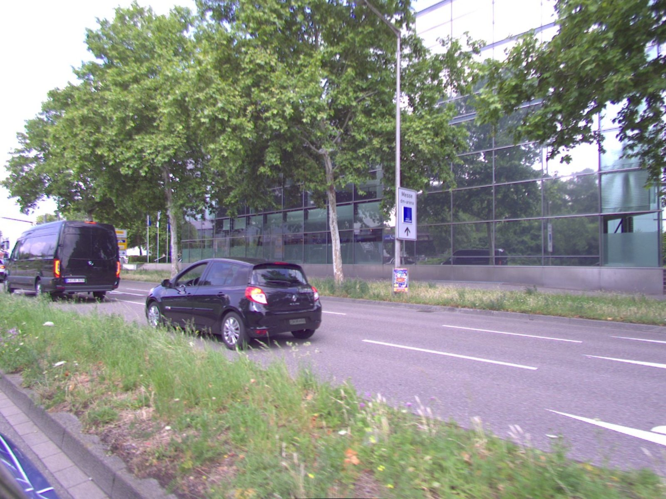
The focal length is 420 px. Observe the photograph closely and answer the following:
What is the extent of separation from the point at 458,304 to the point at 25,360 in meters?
11.5

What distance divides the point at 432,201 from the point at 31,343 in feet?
48.7

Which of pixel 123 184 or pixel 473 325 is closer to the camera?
pixel 473 325

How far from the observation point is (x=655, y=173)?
18271mm

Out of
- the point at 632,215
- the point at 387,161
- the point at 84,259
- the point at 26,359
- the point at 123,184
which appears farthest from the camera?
the point at 123,184

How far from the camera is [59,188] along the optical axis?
3820 cm

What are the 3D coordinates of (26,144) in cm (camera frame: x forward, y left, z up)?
(3464, 2523, 837)

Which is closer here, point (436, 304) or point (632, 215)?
point (436, 304)

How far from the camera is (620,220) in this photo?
62.1ft

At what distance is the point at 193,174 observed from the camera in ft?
79.8

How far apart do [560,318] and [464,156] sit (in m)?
9.64

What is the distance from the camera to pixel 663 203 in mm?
18089

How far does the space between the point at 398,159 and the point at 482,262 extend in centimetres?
1045

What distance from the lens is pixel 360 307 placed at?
479 cm

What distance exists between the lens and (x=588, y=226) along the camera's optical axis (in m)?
19.8

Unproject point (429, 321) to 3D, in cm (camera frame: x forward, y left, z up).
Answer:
(1122, -262, -190)

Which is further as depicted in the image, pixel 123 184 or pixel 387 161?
pixel 123 184

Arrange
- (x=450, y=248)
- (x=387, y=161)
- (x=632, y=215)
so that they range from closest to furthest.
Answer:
(x=387, y=161) < (x=632, y=215) < (x=450, y=248)

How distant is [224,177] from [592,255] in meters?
19.9

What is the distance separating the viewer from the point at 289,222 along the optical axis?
1859 inches

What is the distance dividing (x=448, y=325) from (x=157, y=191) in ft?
91.5

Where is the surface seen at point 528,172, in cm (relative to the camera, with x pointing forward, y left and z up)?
(2653, -1265, 481)

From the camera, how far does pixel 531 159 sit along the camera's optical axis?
85.8 ft
